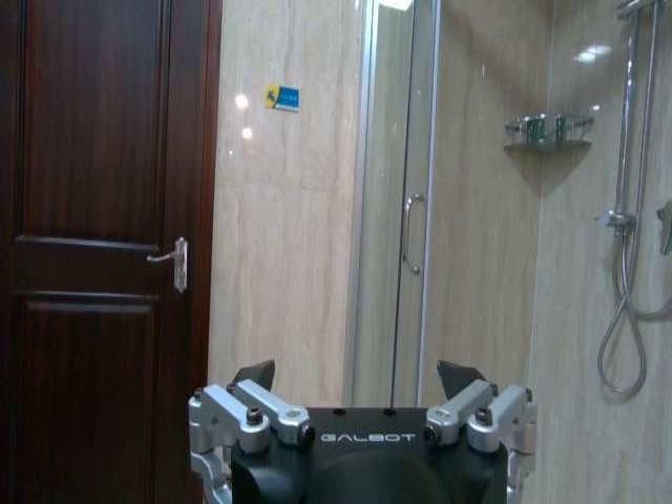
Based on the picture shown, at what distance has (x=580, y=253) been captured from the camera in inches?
53.01

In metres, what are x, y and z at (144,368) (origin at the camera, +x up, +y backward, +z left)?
(-0.311, -1.206, 0.707)

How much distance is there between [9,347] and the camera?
1100 millimetres

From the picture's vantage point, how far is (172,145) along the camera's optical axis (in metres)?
1.212

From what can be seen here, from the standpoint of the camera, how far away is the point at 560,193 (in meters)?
1.444

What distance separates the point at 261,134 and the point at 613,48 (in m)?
1.346

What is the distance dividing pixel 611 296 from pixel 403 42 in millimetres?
1051

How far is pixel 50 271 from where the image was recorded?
3.697 ft

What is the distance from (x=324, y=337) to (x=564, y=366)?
1002mm

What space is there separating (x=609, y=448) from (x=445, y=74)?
48.33 inches

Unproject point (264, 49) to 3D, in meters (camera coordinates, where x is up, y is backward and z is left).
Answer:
(0.550, -1.204, 0.270)

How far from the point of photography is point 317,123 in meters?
1.257

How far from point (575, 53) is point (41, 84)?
202.6cm

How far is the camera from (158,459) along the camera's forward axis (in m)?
1.224

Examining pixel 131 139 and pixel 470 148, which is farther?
pixel 470 148

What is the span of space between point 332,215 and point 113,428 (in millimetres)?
979

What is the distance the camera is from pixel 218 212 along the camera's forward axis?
1.171m

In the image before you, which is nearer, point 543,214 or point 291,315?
point 291,315

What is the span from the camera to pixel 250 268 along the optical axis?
1.202 m

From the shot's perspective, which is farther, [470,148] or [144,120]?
[470,148]

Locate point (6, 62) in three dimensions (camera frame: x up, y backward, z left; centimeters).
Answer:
(46.4, -108.4, 107.9)
